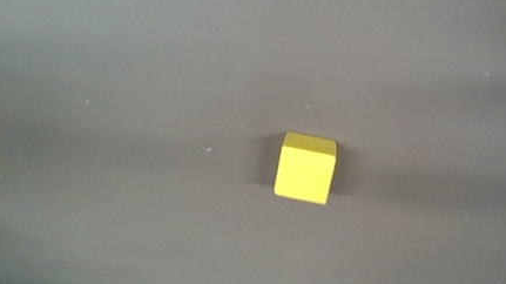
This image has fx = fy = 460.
Can you tell whether the yellow block is broader than 9 centimeters? Answer: Nope.
